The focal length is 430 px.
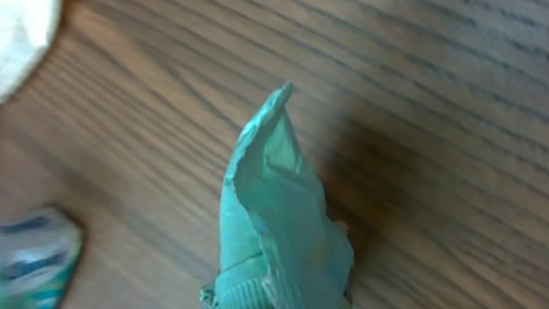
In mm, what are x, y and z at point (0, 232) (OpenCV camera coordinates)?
(-118, 34, 184)

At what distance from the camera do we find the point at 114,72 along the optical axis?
0.195 meters

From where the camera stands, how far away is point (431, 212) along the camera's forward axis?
0.165m

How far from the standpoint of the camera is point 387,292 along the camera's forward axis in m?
0.176

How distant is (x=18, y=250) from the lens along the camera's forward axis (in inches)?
7.22

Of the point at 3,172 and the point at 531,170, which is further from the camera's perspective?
the point at 3,172

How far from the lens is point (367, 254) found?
176 millimetres

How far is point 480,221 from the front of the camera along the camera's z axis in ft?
0.526

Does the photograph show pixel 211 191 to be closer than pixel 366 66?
No

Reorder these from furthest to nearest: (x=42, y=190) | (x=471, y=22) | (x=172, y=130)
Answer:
(x=42, y=190) → (x=172, y=130) → (x=471, y=22)

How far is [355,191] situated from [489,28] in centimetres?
7.7

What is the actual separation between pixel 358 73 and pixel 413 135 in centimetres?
3.2

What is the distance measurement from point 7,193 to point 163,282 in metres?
0.098

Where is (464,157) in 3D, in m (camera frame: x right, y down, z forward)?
(0.072, 0.001, 0.158)

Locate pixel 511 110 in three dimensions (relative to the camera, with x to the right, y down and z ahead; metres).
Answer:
(0.086, -0.016, 0.151)

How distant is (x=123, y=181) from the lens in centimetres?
20.5

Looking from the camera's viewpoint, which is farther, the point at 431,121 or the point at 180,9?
the point at 180,9

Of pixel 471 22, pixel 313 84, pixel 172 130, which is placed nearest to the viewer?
pixel 471 22

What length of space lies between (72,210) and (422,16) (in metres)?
0.185

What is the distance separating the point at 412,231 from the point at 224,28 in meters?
0.112

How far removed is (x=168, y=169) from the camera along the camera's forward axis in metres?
0.196

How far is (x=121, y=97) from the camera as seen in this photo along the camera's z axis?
197 millimetres

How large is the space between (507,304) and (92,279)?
0.198m
